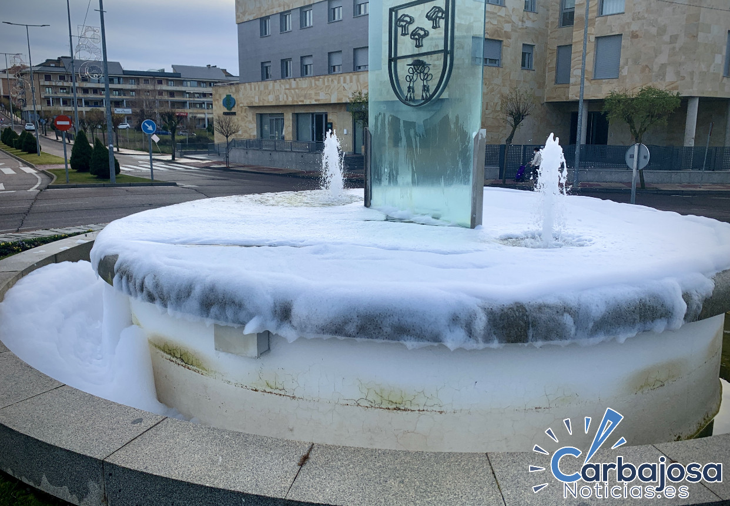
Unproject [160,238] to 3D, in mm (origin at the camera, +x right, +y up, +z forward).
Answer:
(-1775, 125, 5094)

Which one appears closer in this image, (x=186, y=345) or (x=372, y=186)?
(x=186, y=345)

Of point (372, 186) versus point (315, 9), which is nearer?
point (372, 186)

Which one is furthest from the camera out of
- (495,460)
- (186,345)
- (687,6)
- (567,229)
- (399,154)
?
(687,6)

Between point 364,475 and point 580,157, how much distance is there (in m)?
29.0

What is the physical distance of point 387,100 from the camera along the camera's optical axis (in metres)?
7.03

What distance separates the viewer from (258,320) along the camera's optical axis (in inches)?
134

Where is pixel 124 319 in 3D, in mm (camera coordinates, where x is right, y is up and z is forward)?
(-1942, -540, 4742)

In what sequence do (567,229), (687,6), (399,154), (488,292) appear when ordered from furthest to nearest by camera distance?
(687,6) → (399,154) → (567,229) → (488,292)

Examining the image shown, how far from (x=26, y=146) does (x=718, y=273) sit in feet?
165

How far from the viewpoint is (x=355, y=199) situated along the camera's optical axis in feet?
29.2

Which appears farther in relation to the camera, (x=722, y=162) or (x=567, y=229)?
(x=722, y=162)

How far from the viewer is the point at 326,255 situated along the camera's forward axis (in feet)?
14.6

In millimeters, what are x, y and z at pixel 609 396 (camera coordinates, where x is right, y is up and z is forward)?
(1508, -885, 3611)

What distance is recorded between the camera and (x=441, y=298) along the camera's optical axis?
3.25 m

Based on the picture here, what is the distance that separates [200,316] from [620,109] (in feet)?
84.6

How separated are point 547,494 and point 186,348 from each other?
2602mm

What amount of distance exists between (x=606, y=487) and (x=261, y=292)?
2.04 m

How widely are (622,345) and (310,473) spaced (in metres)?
2.09

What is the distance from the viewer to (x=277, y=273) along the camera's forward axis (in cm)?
368

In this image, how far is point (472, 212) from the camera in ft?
19.7

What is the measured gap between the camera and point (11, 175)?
27875 millimetres

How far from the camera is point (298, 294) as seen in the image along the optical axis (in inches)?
133
